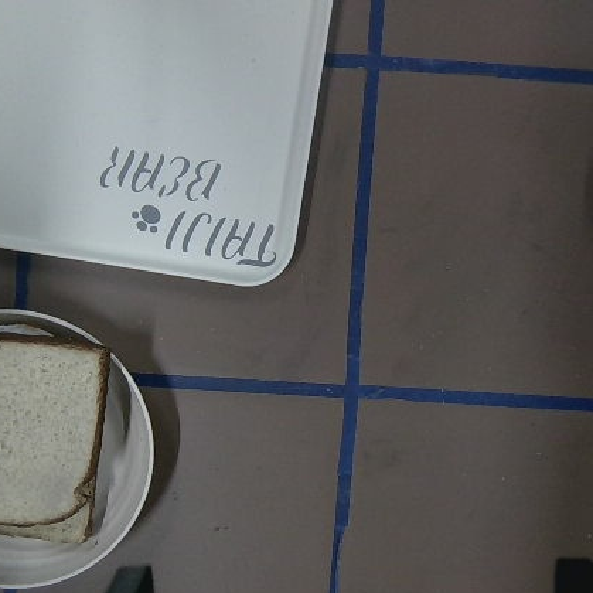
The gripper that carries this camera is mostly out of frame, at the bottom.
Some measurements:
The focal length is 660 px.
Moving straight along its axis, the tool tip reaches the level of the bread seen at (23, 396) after 11 in.
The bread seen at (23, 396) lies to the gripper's left.
